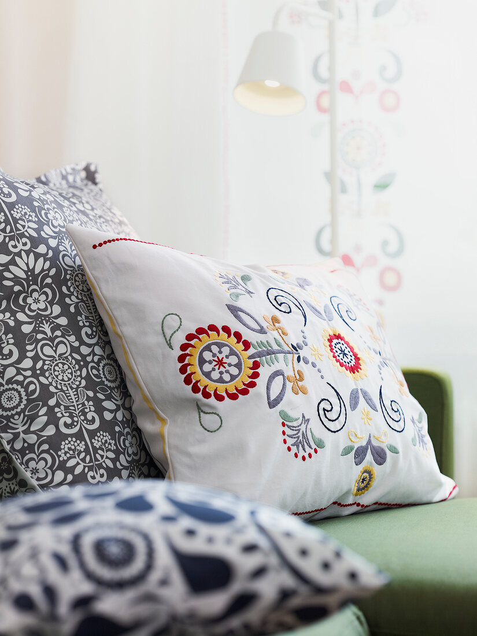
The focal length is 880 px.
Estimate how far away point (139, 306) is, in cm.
112.5
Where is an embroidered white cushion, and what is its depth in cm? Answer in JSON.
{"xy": [264, 378], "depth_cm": 112.9}
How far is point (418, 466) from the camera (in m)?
1.251
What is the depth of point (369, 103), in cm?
225.0
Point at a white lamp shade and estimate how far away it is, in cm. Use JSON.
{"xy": [273, 71], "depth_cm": 190.9}
